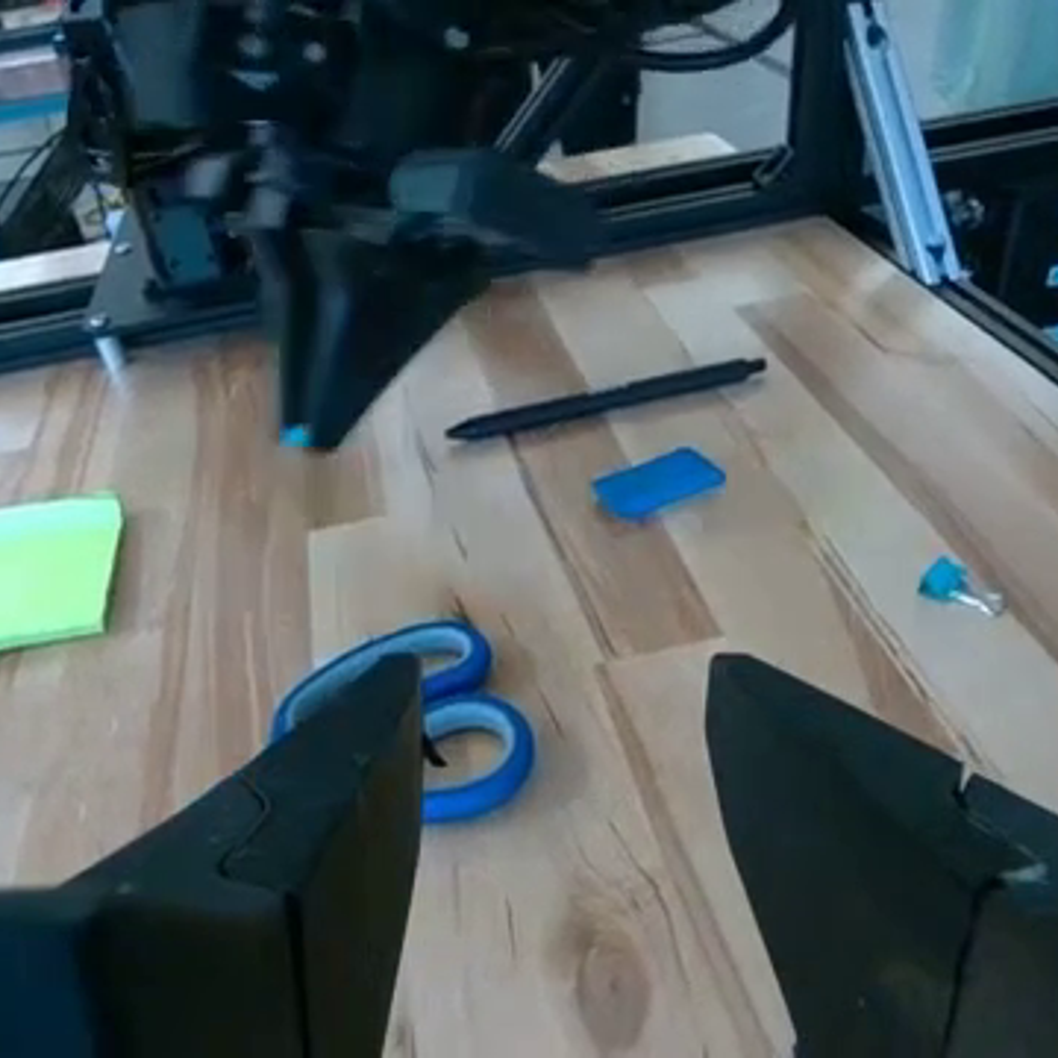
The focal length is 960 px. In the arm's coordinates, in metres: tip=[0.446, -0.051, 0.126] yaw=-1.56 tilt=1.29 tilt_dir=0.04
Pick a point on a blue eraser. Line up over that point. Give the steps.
Blue eraser: pixel (677, 474)
Going straight down, the gripper lands: below the image
Gap right in the image ≈ 0.045 m
Gap up in the image ≈ 0.242 m
Image right, in the arm's axes = (cos(yaw), sin(yaw)) = (cos(-1.56), sin(-1.56)) = (0.011, -1.000)
Image up, in the arm's axes = (-sin(yaw), cos(yaw)) = (1.000, 0.011)
Move = gap right · image right + gap up · image up = 0.045 · (0.011, -1.000) + 0.242 · (1.000, 0.011) = (0.242, -0.042) m
New position = tip + move = (0.446, -0.051) + (0.242, -0.042) = (0.688, -0.093) m
Distance to move = √(0.242² + (-0.042)²) = 0.246 m
Lined up before moving (within 0.02 m)? 0.246 ≥ 0.02, so no
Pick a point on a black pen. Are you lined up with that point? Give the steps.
Black pen: pixel (565, 409)
Going straight down, the gripper lands: below the image
Gap right in the image ≈ 0.004 m
Gap up in the image ≈ 0.294 m
Image right, in the arm's axes = (cos(yaw), sin(yaw)) = (cos(-1.56), sin(-1.56)) = (0.011, -1.000)
Image up, in the arm's axes = (-sin(yaw), cos(yaw)) = (1.000, 0.011)
Move = gap right · image right + gap up · image up = 0.004 · (0.011, -1.000) + 0.294 · (1.000, 0.011) = (0.294, -0.001) m
New position = tip + move = (0.446, -0.051) + (0.294, -0.001) = (0.740, -0.052) m
Distance to move = √(0.294² + (-0.001)²) = 0.294 m
Lined up (within 0.02 m)? 0.294 ≥ 0.02, so no
